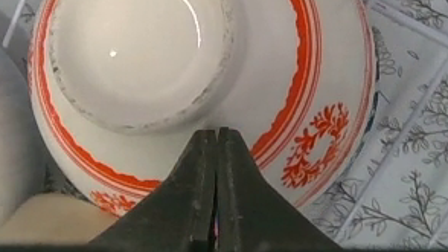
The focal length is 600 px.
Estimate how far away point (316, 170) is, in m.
0.163
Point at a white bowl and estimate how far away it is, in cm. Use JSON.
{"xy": [200, 14], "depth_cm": 13.9}
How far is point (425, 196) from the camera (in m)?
0.233
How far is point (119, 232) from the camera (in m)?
0.083
